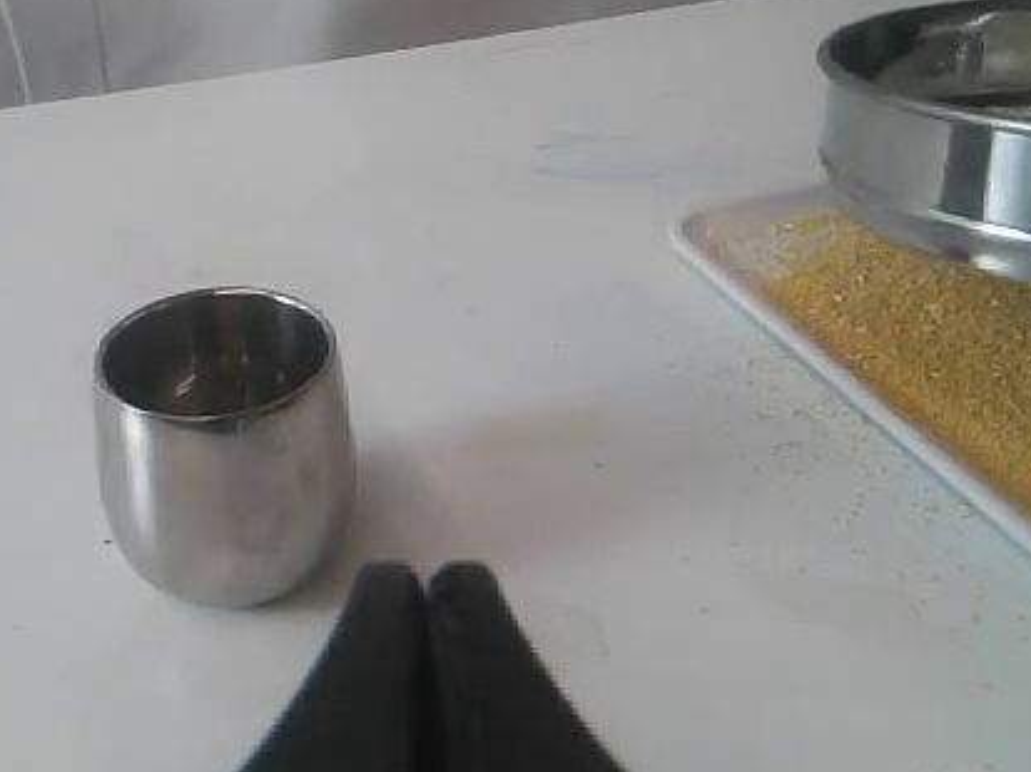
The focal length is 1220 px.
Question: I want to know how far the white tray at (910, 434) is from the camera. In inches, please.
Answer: about 16.3 inches

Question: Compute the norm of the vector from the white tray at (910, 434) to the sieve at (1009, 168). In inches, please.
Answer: about 5.2 inches

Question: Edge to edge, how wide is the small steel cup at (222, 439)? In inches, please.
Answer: about 2.8 inches

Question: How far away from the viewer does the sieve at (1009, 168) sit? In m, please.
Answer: about 0.308 meters

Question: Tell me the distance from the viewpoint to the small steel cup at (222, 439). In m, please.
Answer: about 0.312 meters

